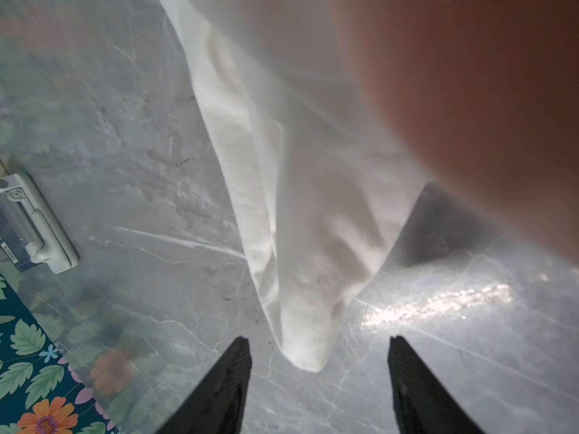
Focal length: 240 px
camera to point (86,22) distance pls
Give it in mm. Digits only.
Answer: 161
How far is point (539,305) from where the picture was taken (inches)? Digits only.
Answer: 3.3
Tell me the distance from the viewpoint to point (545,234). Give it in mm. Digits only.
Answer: 75
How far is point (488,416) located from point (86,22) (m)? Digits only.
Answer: 0.305
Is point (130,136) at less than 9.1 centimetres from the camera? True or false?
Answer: False.
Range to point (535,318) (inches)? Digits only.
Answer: 3.4
